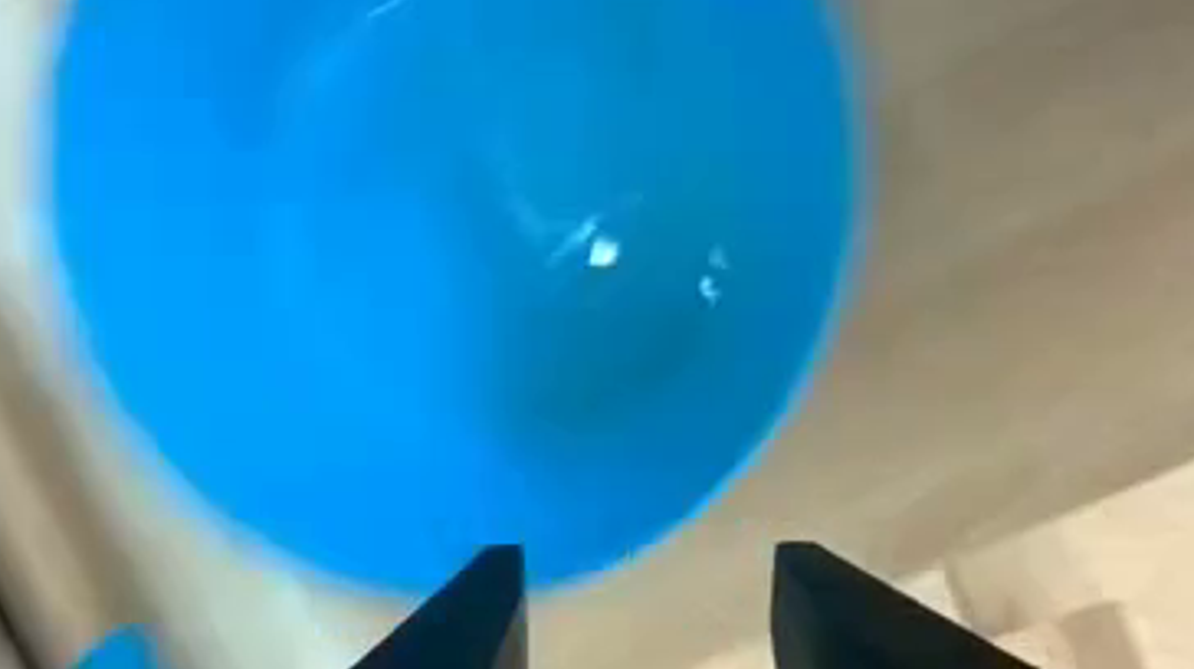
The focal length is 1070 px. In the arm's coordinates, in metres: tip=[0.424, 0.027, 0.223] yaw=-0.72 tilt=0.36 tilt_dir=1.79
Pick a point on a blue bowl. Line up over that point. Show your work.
Blue bowl: pixel (457, 129)
Going straight down, the gripper lands at: (771, 460)
Error right in the picture: about -0.054 m
Error up in the picture: about 0.057 m
Picture right, in the arm's axes = (cos(yaw), sin(yaw)) = (cos(-0.72), sin(-0.72)) = (0.752, -0.659)
Picture up, in the arm's axes = (-sin(yaw), cos(yaw)) = (0.659, 0.752)
Move = error right * picture right + error up * picture up = -0.054 * (0.752, -0.659) + 0.057 * (0.659, 0.752) = (-0.003, 0.078) m
Goal = tip + move = (0.424, 0.027) + (-0.003, 0.078) = (0.421, 0.105) m
Distance to move = sqrt((-0.003)^2 + 0.078^2) = 0.078 m
Lined up before moving (within 0.02 m)? 0.078 >= 0.02, so no
